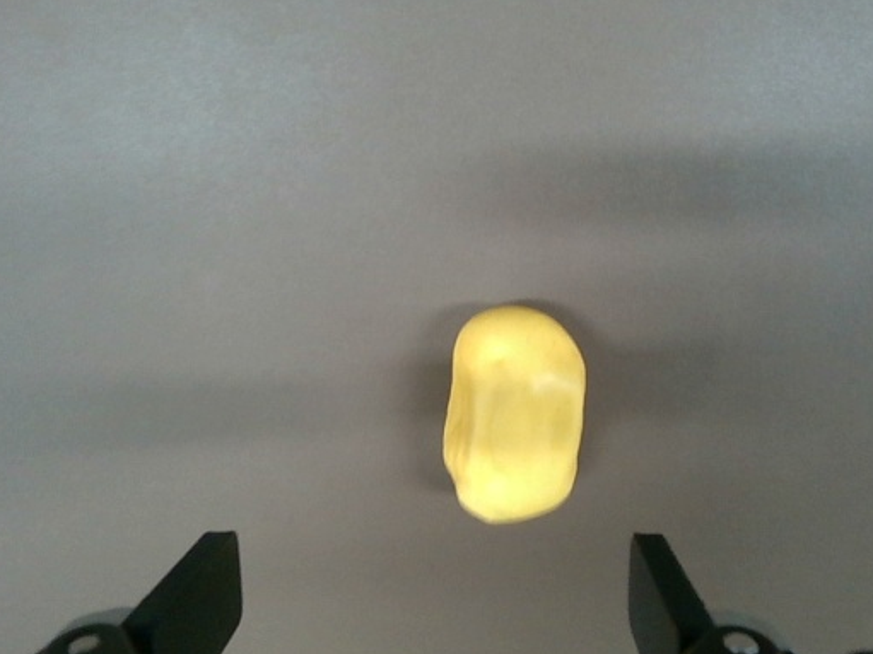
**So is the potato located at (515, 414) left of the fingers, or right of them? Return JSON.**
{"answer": "right"}

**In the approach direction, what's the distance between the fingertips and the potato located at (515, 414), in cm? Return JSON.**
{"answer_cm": 8}

